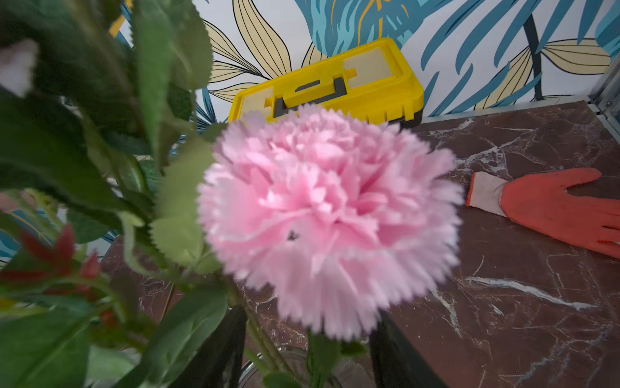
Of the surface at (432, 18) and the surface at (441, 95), the surface at (441, 95) is lower.
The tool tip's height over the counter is 11 inches.
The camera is 15 inches above the counter.
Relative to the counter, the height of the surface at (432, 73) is 3 inches.
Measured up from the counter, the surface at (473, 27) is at 6 inches.
